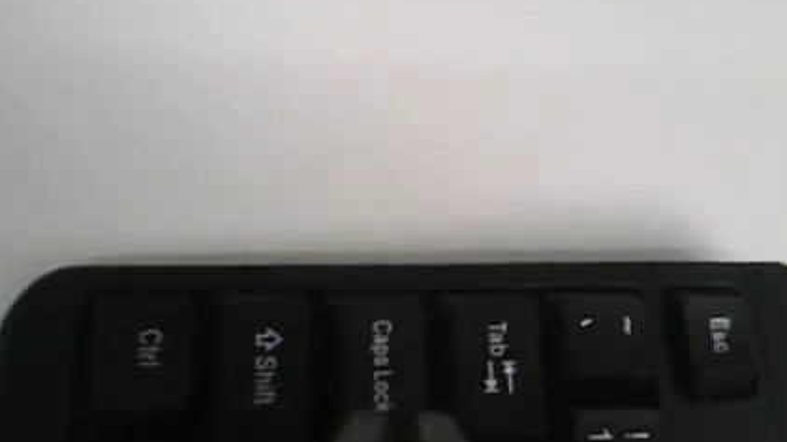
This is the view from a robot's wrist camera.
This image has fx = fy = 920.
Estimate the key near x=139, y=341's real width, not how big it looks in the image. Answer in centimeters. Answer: Approximately 1.6cm
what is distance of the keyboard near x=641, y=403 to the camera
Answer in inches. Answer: Approximately 6.0in
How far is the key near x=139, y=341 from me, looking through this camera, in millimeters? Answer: Approximately 148mm
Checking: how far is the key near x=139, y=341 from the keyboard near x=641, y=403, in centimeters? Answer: Approximately 8.2cm
